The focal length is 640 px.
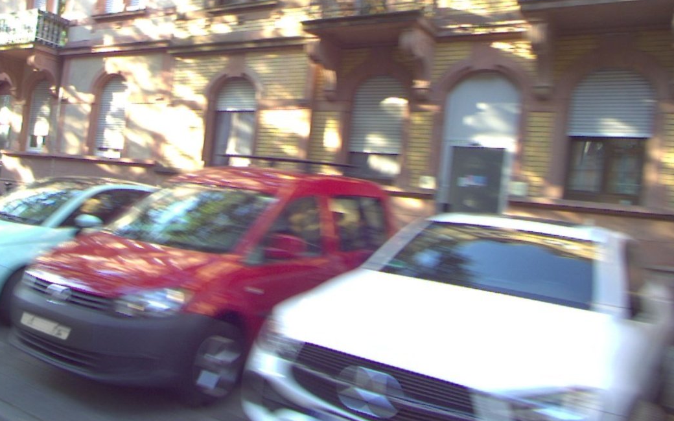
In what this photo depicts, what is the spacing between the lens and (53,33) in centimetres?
1628

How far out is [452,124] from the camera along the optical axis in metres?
11.7

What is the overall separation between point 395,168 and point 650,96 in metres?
4.09

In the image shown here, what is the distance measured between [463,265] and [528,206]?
561 centimetres

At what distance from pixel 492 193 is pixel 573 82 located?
6.78 ft

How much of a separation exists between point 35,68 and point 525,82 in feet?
40.1

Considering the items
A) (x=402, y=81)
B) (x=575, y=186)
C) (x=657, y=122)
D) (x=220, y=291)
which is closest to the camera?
(x=220, y=291)

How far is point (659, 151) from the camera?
33.1 feet

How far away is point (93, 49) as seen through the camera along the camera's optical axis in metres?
15.7

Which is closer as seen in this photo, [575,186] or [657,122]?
[657,122]

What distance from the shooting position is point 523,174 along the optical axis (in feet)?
35.7

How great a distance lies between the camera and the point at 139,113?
14943 mm

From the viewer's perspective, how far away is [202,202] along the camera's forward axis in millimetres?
6553

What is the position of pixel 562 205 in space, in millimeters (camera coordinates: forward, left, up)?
(10500, -3391, 80)

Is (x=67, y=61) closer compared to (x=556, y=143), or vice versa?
(x=556, y=143)

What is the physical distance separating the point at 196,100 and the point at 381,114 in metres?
4.38

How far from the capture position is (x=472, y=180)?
11.5 meters

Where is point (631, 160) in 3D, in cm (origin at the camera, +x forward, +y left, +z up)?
(1068, -444, 74)

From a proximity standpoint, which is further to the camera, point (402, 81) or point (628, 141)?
point (402, 81)

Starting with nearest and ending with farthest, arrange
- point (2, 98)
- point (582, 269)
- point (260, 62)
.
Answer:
point (582, 269) → point (260, 62) → point (2, 98)

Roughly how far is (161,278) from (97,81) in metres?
13.0

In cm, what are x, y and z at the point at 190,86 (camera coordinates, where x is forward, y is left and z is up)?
(1421, 336, 273)

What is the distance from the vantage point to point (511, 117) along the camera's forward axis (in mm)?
11243
